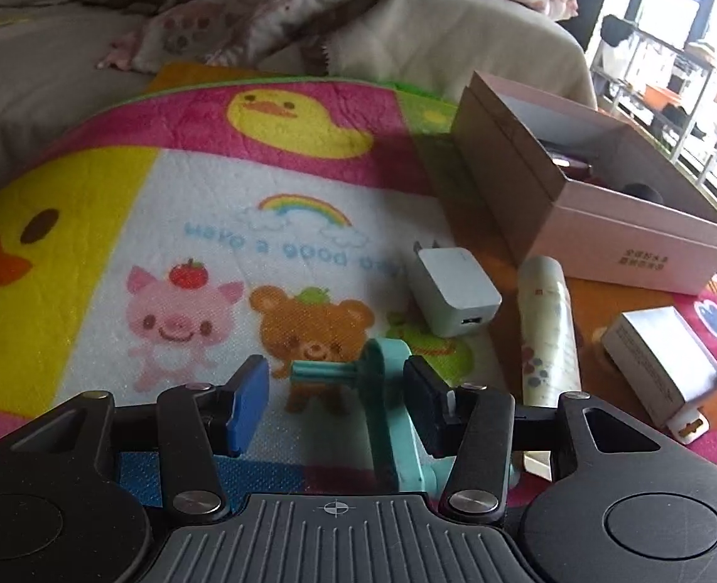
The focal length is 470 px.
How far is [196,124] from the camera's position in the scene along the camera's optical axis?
12.53 inches

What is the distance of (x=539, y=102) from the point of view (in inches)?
15.88

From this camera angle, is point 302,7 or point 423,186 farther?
point 302,7

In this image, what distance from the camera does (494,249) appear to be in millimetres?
298

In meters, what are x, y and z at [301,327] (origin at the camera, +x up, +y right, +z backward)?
(-0.016, -0.025, -0.209)

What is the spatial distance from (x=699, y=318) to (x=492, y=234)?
0.634ft

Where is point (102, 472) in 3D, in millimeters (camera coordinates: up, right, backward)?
(-32, -42, -67)

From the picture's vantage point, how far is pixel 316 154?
0.336 m

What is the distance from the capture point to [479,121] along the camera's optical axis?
14.16 inches

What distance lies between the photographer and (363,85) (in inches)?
17.91

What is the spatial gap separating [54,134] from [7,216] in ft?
1.116

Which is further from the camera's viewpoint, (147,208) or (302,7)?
(302,7)

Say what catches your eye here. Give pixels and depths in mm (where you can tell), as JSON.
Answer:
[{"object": "teal handheld fan", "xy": [383, 403]}, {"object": "cream tube", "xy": [546, 327], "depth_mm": 217}]

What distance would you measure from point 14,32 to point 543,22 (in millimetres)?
885

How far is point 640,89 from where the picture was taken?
207.5 cm

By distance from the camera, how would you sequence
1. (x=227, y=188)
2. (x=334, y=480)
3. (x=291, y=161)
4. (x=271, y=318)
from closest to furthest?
(x=334, y=480) → (x=271, y=318) → (x=227, y=188) → (x=291, y=161)

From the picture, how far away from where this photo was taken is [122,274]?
201mm

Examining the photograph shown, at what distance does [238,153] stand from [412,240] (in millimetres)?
130
